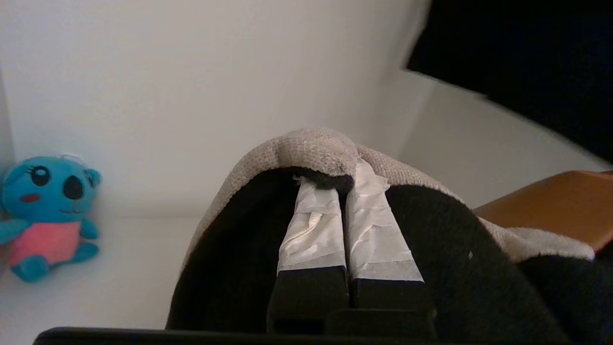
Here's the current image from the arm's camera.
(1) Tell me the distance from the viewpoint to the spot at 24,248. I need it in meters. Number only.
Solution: 0.419
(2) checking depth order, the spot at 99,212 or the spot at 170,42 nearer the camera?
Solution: spot at 170,42
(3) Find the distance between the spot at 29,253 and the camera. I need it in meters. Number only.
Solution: 0.420
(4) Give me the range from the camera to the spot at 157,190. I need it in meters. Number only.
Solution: 0.583
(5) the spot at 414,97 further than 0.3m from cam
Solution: yes
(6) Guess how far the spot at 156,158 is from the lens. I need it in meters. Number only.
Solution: 0.550
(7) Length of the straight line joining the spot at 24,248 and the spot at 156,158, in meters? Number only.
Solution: 0.219
